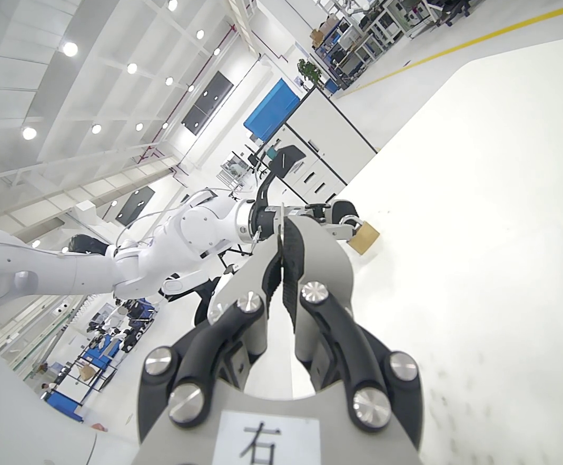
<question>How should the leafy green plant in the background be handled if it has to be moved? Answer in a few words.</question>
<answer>Gently, keeping it upright</answer>
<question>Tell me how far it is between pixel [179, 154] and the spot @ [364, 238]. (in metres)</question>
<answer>~6.55 m</answer>
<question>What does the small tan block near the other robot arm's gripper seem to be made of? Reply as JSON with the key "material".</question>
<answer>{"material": "wood or cardboard"}</answer>
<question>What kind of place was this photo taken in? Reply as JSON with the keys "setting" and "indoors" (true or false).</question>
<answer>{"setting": "robotics lab or workshop", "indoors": true}</answer>
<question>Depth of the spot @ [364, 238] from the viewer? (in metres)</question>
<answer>~0.39 m</answer>
